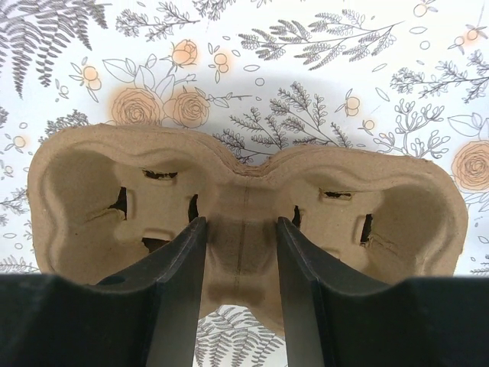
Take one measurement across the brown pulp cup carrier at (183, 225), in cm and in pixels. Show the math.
Physical size ≈ 20.6 cm
Edge pixels: (31, 208), (457, 257)
Apparent size = √((457 − 31)² + (257 − 208)²) = 429 px
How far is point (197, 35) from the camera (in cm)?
21.1
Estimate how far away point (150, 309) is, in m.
0.059
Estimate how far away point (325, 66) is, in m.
0.212
